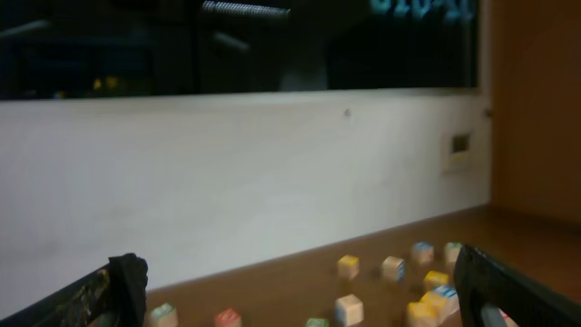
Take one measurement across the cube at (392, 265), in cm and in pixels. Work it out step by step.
Actual size ≈ 4.5 cm
Opposite edges: (392, 256), (392, 280)
Apparent size = 280 - 256 = 24 px
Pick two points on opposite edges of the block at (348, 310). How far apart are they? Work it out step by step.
Actual size ≈ 4.2 cm
Opposite edges: (335, 310), (362, 310)
Apparent size = 362 - 335 = 27 px
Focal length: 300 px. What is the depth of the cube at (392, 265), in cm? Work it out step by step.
Distance = focal length * actual size / apparent size = 300 * 4.5 / 24 = 56.2 cm
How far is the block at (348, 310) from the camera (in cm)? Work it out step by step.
Distance = focal length * actual size / apparent size = 300 * 4.2 / 27 = 46.7 cm
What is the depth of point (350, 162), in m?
0.764
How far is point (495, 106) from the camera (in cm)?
98.6
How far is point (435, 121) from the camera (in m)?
0.877
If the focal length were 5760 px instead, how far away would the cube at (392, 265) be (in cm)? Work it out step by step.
Distance = focal length * actual size / apparent size = 5760 * 4.5 / 24 = 1080.0 cm
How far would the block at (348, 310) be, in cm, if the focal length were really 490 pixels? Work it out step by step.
Distance = focal length * actual size / apparent size = 490 * 4.2 / 27 = 76.2 cm
